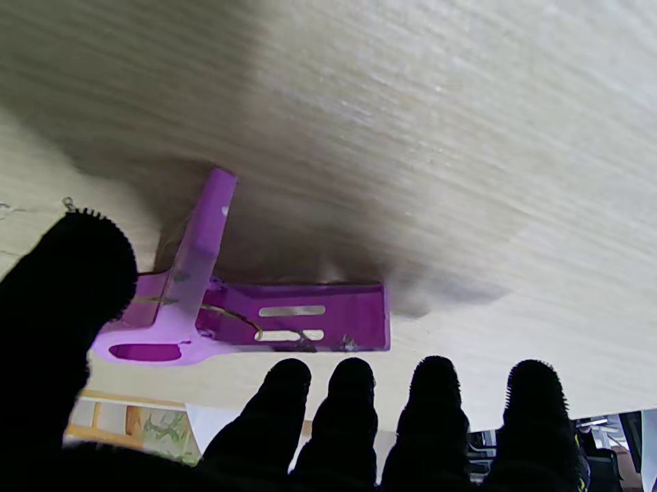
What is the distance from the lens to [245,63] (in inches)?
3.04

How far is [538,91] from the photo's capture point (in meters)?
0.083

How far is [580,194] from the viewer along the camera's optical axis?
0.110 meters

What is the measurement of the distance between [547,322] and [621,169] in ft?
0.342

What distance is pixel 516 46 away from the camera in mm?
75

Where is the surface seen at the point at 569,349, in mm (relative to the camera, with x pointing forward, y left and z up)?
(216, -132, -57)

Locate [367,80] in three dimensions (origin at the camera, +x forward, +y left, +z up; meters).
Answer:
(0.081, -0.008, 0.035)

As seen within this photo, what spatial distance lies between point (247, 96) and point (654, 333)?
8.77 inches

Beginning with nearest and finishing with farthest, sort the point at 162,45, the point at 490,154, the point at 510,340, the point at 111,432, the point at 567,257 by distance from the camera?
the point at 162,45, the point at 490,154, the point at 567,257, the point at 510,340, the point at 111,432

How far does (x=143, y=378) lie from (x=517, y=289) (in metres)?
0.354

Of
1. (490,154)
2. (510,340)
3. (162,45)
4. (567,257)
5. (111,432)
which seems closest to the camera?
(162,45)

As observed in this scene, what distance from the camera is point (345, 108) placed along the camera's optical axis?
0.284 ft

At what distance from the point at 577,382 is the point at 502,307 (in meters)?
0.153

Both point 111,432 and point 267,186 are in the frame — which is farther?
point 111,432

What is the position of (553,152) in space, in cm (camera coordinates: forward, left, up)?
(9.7, -5.5, 2.3)

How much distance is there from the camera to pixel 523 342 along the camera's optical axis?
20.9 centimetres

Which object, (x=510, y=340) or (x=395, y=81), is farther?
(x=510, y=340)

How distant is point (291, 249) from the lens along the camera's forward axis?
13.6cm

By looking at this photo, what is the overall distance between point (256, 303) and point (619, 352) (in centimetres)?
20.3

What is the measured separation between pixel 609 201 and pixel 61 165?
0.159m

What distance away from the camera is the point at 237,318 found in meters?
0.148

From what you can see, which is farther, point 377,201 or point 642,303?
point 642,303

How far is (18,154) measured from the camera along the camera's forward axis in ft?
0.326
